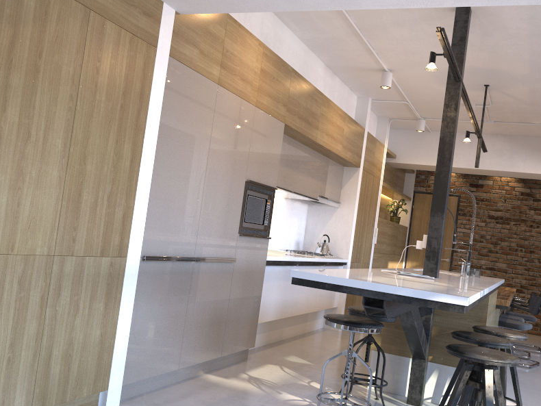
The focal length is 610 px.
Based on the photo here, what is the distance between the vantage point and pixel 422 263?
10.6m

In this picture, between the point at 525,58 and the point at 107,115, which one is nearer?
the point at 107,115

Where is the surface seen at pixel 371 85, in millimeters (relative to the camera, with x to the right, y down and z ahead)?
(1139, -1329, 6883)

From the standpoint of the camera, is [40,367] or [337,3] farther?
[337,3]

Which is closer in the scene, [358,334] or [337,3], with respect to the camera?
[337,3]

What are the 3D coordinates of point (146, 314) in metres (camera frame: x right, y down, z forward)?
(-0.72, 0.65, 3.51)

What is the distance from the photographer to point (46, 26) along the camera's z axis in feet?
8.52

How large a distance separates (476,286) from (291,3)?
2.06 m

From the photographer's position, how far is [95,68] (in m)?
2.90

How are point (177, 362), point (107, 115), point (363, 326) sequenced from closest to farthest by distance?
1. point (107, 115)
2. point (363, 326)
3. point (177, 362)

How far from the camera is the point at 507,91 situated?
642 cm

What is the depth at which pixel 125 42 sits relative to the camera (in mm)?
3088

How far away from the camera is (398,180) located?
33.6 feet

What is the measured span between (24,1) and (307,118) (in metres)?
3.39

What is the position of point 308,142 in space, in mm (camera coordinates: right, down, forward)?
(370, -593, 5924)

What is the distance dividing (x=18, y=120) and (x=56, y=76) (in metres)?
0.29

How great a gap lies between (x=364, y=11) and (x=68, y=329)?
129 inches

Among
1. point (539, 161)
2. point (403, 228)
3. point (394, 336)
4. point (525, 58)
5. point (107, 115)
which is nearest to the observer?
point (107, 115)

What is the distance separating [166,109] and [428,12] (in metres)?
2.28

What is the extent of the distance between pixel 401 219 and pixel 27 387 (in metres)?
8.71

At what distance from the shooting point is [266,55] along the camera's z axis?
464cm

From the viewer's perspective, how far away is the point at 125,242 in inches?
128

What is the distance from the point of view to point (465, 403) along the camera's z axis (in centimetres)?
314
